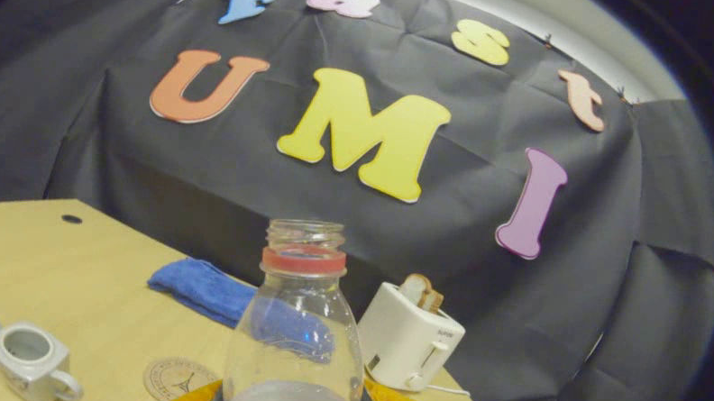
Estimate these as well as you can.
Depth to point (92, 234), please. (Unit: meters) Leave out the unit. 0.460
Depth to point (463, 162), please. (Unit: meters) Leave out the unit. 0.677
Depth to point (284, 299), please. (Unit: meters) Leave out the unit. 0.101
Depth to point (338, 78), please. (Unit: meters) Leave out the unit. 0.737
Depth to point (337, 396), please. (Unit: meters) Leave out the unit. 0.089
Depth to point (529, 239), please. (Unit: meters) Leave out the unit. 0.612
